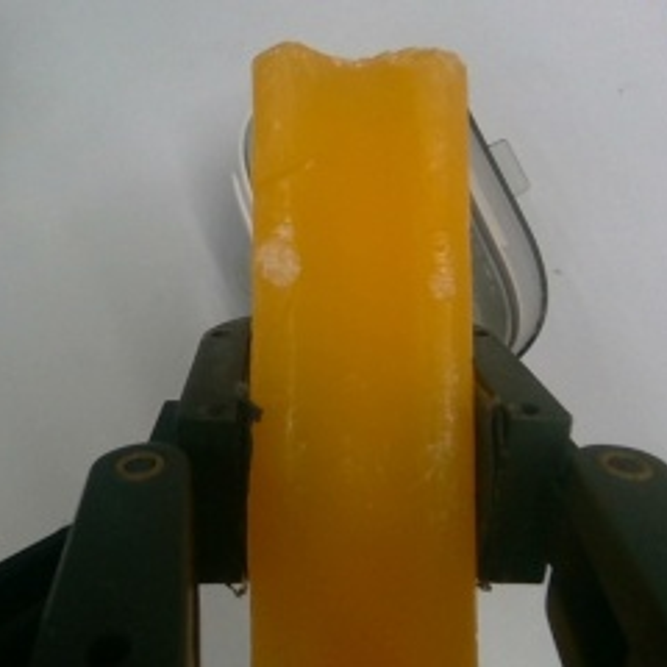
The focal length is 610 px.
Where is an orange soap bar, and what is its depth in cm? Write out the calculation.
Position in the image: (362, 393)
Edge pixels: (251, 355), (471, 355)
Apparent span = 471 − 251 = 220 px
Real span ≈ 3.1 cm
Depth = focal length × real span / apparent span = 610 × 3.1 / 220 = 8.6 cm
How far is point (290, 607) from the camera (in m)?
0.081
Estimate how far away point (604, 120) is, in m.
0.280
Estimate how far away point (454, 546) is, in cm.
8.0
